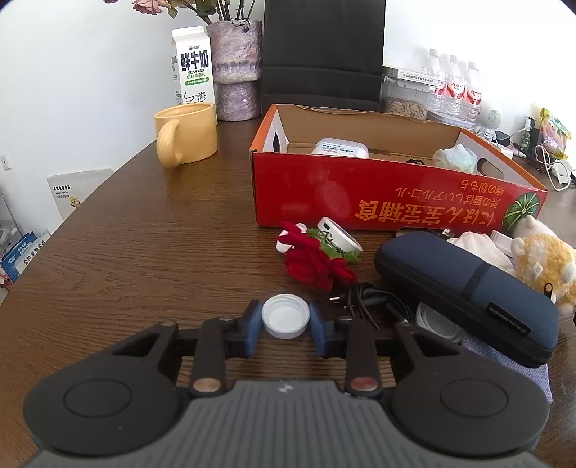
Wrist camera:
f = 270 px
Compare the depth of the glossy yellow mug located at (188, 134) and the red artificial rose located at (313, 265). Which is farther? glossy yellow mug
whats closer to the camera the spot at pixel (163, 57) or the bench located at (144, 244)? bench located at (144, 244)
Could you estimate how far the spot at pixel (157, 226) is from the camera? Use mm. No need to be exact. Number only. 249
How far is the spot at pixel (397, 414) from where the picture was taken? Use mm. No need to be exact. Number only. 46
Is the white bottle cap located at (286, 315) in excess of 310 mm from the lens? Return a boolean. False
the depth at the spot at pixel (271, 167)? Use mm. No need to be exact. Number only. 200
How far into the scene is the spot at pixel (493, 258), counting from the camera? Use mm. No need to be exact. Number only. 182
